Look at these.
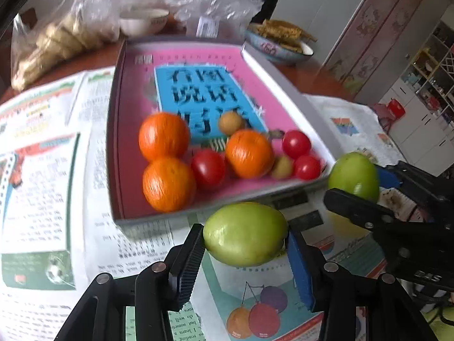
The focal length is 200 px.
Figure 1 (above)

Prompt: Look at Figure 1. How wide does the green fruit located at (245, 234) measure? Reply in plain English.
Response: The width of the green fruit located at (245, 234) is 49 mm.

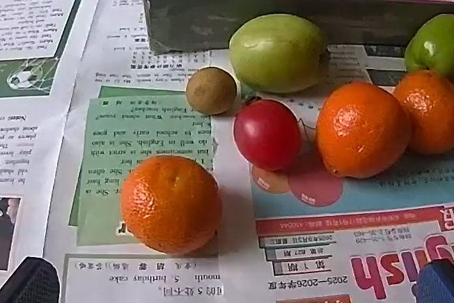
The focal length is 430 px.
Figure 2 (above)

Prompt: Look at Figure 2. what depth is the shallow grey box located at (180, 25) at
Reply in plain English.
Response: The estimated depth of the shallow grey box located at (180, 25) from the camera is 229 mm.

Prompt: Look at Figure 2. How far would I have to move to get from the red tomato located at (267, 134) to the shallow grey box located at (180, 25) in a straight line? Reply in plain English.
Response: Between the red tomato located at (267, 134) and the shallow grey box located at (180, 25), the distance is 88 mm.

